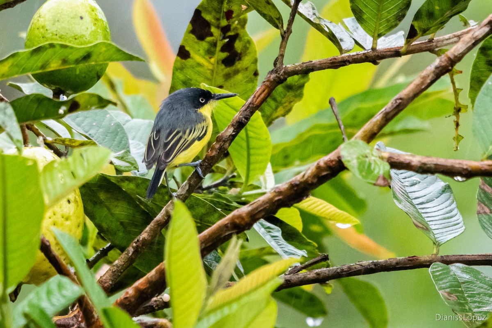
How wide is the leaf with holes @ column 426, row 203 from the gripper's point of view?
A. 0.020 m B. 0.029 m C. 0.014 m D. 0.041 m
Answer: D
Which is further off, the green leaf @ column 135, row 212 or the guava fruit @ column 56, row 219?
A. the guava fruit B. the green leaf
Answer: B
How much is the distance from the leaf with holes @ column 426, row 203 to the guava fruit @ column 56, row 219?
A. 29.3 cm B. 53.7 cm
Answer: A
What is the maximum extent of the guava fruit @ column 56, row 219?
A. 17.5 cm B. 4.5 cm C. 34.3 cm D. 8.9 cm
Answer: D
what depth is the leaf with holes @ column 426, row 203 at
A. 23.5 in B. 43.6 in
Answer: A
